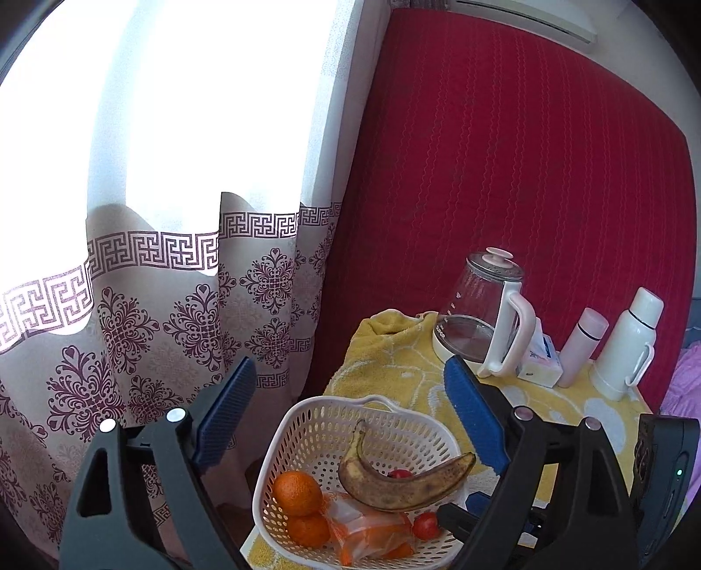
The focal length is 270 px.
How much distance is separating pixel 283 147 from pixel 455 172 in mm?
572

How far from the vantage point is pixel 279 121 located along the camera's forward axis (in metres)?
0.460

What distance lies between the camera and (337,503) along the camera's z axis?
16.4 centimetres

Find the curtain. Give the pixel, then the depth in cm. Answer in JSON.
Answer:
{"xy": [174, 308], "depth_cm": 32.2}

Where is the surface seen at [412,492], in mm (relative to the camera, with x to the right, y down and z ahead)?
(50, 157, 159)

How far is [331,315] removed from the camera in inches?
39.31

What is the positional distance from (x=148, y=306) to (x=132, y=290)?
33mm

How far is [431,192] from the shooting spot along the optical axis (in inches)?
32.04

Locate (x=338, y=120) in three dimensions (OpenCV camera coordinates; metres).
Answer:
(-0.024, -0.439, 0.613)

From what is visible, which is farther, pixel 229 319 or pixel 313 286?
pixel 313 286

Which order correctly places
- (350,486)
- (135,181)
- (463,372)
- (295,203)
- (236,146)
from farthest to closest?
(295,203), (236,146), (135,181), (350,486), (463,372)

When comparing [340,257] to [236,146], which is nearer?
[236,146]

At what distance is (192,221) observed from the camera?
0.944 ft

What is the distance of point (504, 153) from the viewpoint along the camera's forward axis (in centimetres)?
71.4

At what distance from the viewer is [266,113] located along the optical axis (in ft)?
1.403

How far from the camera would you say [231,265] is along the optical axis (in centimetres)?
50.2

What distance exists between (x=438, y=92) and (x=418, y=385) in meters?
0.950

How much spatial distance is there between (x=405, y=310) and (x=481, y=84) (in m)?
0.895

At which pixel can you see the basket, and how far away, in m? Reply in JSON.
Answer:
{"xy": [327, 432], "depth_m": 0.246}
